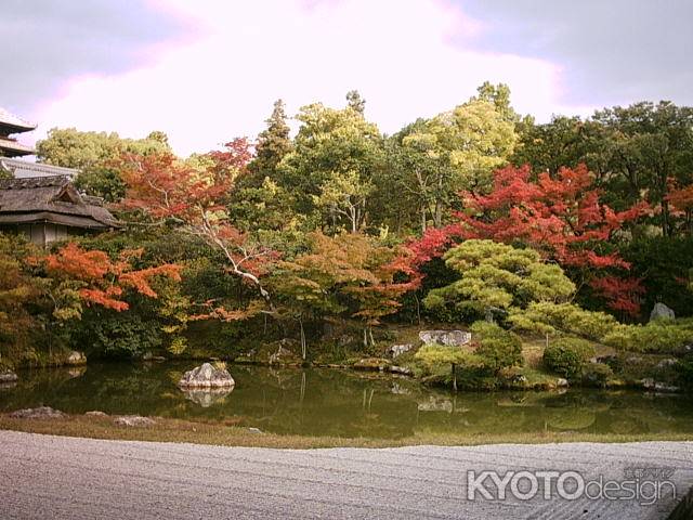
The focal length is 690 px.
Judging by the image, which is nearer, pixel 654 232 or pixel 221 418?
pixel 221 418

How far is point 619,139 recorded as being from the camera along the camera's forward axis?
1844 cm

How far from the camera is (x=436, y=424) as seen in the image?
1050 cm

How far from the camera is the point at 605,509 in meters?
4.75

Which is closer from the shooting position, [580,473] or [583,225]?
[580,473]

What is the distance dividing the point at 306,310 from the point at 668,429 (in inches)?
411

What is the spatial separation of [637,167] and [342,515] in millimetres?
17042

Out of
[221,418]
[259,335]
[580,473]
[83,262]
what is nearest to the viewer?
[580,473]

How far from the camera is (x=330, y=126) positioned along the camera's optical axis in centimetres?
2578

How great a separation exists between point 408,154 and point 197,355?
8.82 m

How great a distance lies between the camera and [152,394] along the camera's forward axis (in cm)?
1324

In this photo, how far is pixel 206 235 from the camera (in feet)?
63.1

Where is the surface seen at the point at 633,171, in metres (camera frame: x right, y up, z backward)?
(7.91, 2.43, -19.06)

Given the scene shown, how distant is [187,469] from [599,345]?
41.5 feet

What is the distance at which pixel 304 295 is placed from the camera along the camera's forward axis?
1764 centimetres

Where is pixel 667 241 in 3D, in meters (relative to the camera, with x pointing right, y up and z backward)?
(8.17, 0.48, -17.64)

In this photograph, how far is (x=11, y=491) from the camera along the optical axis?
4.80 m

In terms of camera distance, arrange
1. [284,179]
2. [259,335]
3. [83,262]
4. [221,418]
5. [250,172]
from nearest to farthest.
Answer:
1. [221,418]
2. [83,262]
3. [259,335]
4. [284,179]
5. [250,172]

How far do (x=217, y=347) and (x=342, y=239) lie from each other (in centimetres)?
473

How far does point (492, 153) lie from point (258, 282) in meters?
10.6

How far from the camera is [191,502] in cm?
471

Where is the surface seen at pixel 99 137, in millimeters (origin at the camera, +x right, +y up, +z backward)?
(-14571, 7238, -40812)

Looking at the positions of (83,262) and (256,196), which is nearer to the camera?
(83,262)
